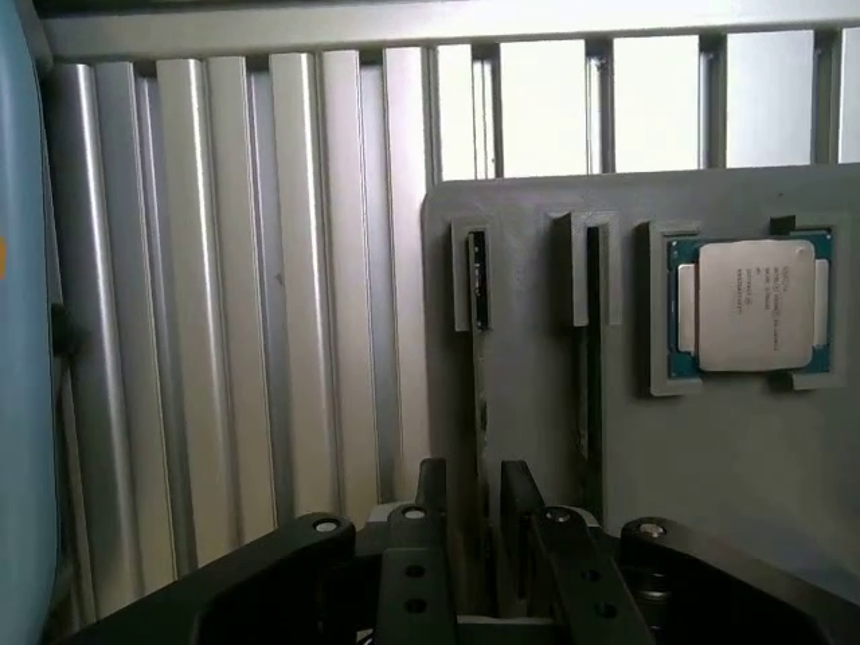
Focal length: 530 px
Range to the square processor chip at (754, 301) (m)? Maybe 0.169 m.
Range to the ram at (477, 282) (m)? Maybe 0.164 m.
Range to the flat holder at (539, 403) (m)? Maybe 0.187 m.
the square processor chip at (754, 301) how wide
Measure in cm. 3.9 cm
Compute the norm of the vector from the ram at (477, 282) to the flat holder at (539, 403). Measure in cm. Straight line: 5.3 cm.
